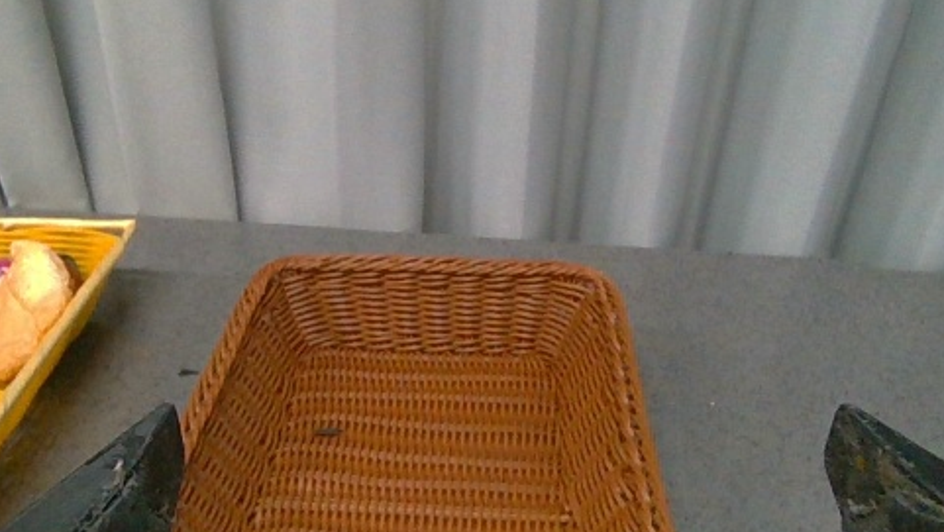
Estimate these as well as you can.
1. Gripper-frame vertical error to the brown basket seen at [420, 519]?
down 0.263 m
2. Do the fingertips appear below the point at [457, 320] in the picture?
yep
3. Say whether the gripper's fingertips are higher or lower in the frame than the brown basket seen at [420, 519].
higher
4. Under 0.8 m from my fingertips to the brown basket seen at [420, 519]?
yep
